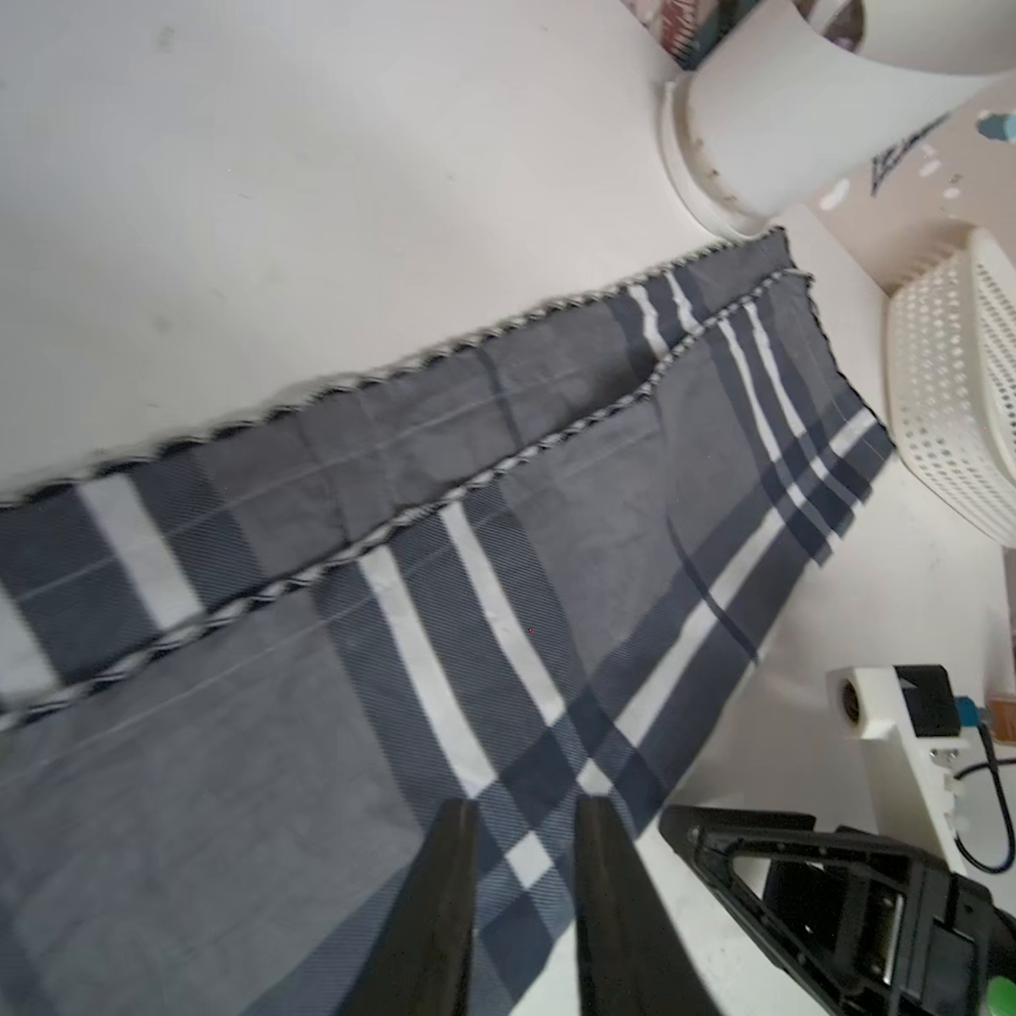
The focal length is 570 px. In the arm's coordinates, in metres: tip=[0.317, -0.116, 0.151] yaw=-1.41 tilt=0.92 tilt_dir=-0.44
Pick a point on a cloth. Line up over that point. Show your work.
Cloth: pixel (452, 580)
Spot straight below the gripper: (299, 732)
Offset right in the image ≈ 0.059 m
Offset up in the image ≈ 0.055 m
Image right, in the arm's axes = (cos(yaw), sin(yaw)) = (cos(-1.41), sin(-1.41)) = (0.160, -0.987)
Image up, in the arm's axes = (-sin(yaw), cos(yaw)) = (0.987, 0.160)
Move = offset right × image right + offset up × image up = 0.059 × (0.160, -0.987) + 0.055 × (0.987, 0.160) = (0.064, -0.049) m
Target = tip + move = (0.317, -0.116) + (0.064, -0.049) = (0.381, -0.165) m
Distance to move = √(0.064² + (-0.049)²) = 0.081 m
Lined up before the move (within 0.02 m)? 0.081 ≥ 0.02, so no
